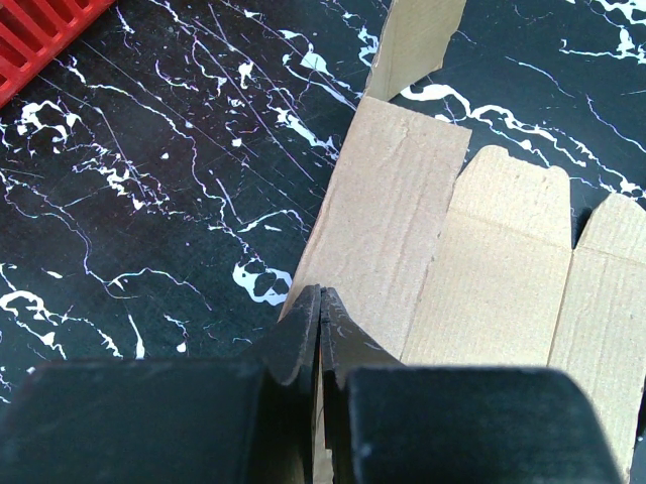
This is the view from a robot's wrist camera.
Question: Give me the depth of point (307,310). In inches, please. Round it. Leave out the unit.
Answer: 5

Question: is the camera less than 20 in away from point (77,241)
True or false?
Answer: true

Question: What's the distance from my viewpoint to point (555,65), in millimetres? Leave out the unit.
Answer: 274

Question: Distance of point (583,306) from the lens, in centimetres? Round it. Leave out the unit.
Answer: 24

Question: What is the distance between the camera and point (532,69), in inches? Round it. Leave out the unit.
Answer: 11

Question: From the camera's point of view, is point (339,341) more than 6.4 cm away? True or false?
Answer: true

